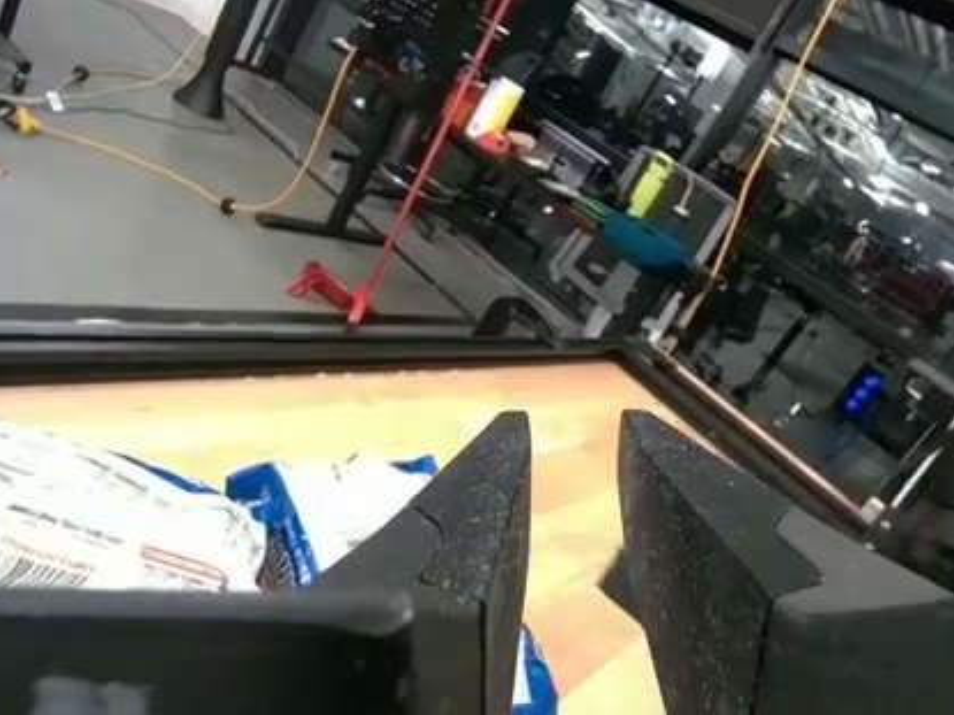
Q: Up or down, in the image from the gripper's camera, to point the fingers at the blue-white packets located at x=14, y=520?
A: down
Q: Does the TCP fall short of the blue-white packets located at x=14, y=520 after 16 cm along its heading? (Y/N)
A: N.
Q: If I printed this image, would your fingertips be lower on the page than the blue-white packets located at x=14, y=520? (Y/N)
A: N.
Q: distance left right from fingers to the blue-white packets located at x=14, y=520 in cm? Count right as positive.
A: -15.7
